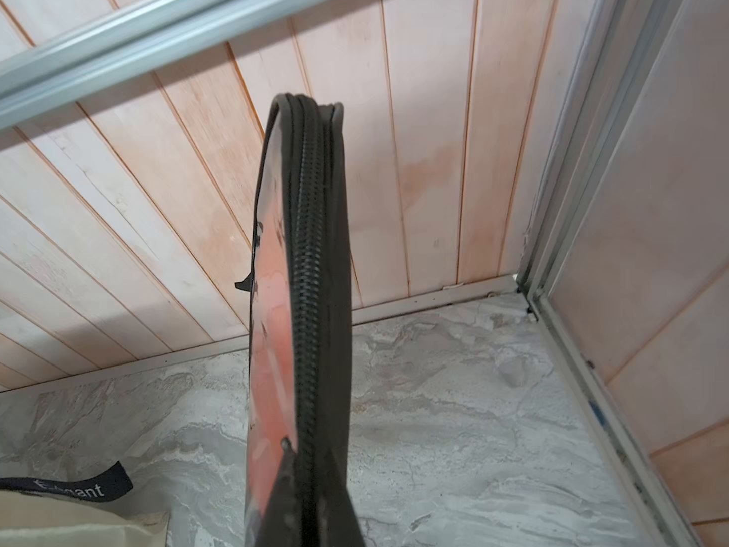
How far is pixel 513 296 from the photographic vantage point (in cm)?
48.2

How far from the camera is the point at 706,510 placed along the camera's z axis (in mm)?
347

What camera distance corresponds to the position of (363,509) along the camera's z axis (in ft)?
0.230

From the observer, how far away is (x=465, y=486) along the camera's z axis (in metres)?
0.360

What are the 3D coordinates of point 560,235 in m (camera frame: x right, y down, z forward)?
(0.225, -0.041, 0.435)

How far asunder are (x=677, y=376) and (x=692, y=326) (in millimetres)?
52

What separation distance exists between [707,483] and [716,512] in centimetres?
2.3

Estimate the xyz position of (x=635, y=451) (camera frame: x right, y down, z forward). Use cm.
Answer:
(28.3, 17.8, 40.2)

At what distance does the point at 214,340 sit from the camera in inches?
20.34

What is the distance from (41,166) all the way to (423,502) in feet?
1.604

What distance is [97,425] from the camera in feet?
1.514

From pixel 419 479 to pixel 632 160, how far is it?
1.130ft

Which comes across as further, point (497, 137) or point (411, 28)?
point (497, 137)

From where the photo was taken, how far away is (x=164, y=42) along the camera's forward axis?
217mm

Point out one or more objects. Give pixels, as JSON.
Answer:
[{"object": "case", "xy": [307, 292]}]

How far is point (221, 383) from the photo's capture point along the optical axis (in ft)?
1.534

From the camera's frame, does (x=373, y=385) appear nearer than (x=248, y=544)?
No
